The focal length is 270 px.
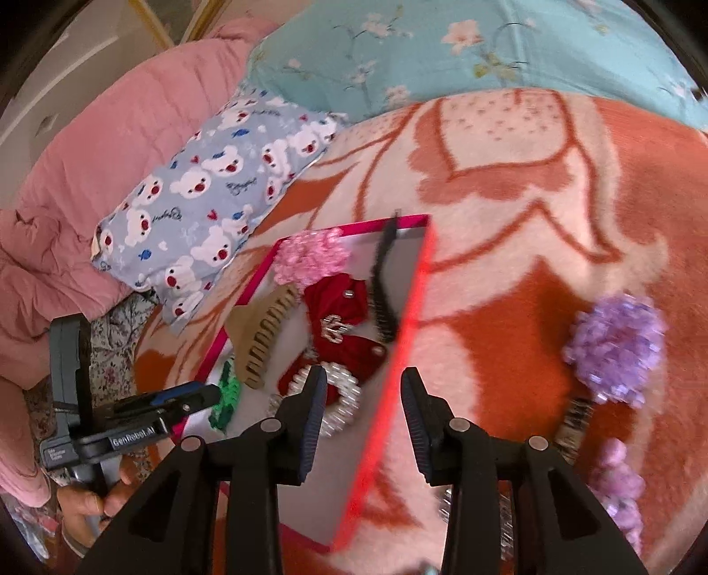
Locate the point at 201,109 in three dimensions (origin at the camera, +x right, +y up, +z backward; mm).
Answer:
(-363, 445, -426)

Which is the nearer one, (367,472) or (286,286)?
(367,472)

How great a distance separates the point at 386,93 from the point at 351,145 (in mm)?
128

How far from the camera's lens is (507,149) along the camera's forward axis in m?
0.269

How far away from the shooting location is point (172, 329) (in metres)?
0.403

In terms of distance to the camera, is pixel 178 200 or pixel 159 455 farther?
pixel 178 200

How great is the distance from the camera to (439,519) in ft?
0.400

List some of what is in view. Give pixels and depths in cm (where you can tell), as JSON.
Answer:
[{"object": "orange blanket", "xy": [508, 310], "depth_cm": 18.4}, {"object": "purple scrunchie", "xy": [614, 349]}]

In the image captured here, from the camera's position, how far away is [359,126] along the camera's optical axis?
464mm

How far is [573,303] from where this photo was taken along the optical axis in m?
0.164

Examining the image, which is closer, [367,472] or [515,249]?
[367,472]

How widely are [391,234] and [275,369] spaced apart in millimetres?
170

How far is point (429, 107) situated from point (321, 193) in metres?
0.236

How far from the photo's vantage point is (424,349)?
7.73 inches

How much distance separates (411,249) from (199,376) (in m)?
0.259

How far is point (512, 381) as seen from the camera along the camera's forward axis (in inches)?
6.12

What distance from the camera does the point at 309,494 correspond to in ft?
0.504

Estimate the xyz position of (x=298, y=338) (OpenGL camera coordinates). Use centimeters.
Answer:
(-5.8, -3.3, -25.4)
